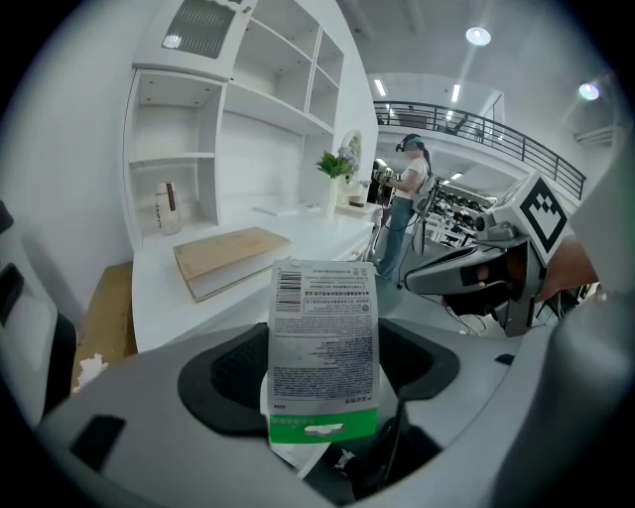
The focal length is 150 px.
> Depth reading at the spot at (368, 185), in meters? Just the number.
2.044
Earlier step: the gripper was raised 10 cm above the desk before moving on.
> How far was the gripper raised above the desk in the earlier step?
10 cm
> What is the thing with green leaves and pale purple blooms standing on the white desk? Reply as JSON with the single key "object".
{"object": "vase of flowers"}
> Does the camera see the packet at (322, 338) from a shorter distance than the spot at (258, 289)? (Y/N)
Y.
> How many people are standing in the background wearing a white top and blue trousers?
There is one person standing in the background dressed like that.
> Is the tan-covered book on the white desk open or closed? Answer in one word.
Closed
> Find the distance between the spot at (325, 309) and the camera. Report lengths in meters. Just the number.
0.098
